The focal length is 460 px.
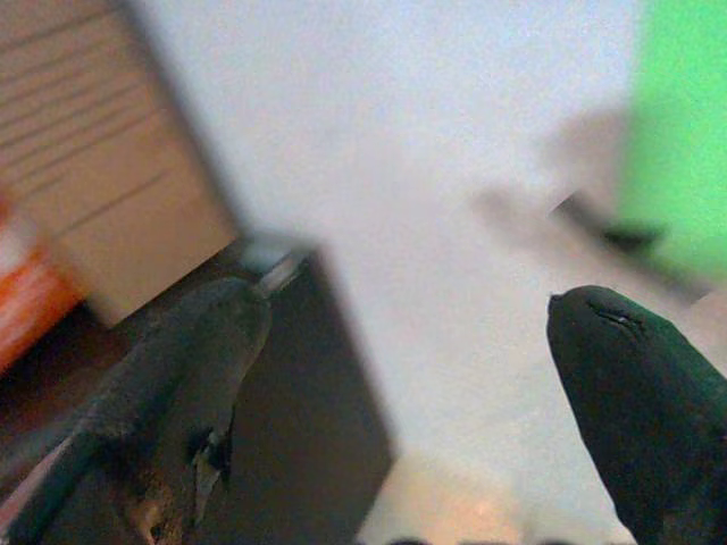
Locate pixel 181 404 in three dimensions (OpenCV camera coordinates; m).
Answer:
(-0.026, 0.019, 0.064)

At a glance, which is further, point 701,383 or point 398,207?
point 398,207

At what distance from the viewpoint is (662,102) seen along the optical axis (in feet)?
0.927

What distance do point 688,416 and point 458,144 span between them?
34.5 cm

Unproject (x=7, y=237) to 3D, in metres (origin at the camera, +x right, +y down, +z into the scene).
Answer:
(-0.348, -0.033, 0.445)

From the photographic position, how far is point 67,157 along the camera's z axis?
1.382 ft

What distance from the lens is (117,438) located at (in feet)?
0.185

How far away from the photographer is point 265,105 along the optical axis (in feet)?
1.534

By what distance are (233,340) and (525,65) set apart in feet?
1.008

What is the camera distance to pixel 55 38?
1.273 feet

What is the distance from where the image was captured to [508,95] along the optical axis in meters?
0.333

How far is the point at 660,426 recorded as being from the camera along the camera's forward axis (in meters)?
0.066

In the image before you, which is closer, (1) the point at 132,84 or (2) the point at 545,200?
(2) the point at 545,200

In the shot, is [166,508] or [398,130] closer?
[166,508]

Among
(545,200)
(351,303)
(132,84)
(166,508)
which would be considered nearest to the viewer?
(166,508)

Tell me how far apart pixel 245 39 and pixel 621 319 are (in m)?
0.444

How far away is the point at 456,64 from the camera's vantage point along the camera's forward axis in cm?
33.9

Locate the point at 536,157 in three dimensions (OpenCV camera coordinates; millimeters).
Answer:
(129, -87, 350)

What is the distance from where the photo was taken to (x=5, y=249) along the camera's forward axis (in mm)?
446

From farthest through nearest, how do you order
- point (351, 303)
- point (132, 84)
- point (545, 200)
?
point (351, 303), point (132, 84), point (545, 200)

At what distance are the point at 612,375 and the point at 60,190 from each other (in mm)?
487

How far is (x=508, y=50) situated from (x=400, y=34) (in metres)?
0.084

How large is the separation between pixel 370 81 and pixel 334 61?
0.037 metres
